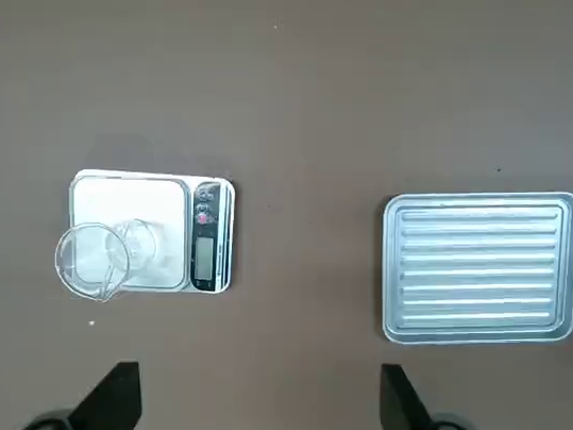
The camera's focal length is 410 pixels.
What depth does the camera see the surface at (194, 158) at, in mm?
533mm
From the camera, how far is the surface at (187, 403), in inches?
21.8in
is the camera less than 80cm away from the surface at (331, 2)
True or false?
true
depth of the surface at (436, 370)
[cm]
55.3cm
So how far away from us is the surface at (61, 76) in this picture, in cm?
52.5cm
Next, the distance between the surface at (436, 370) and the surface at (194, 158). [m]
0.433m
